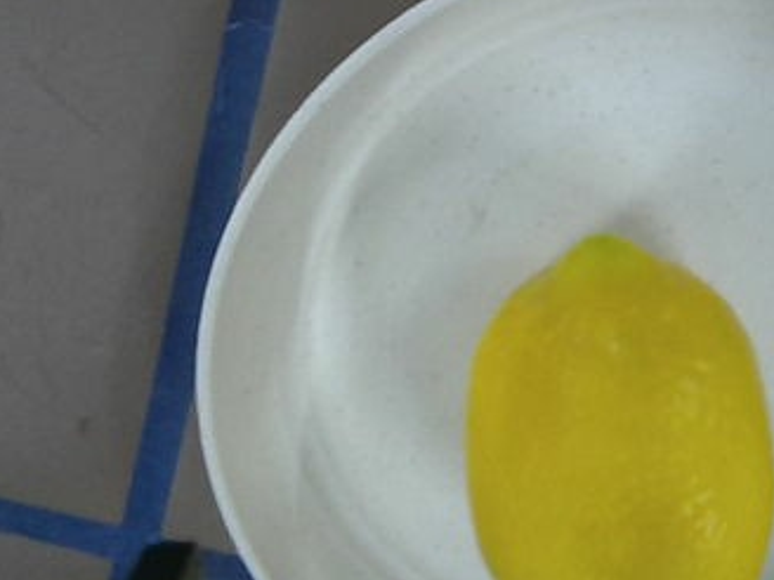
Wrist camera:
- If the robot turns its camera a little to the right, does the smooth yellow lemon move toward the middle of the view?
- yes
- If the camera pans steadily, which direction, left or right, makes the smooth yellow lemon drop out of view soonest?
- left
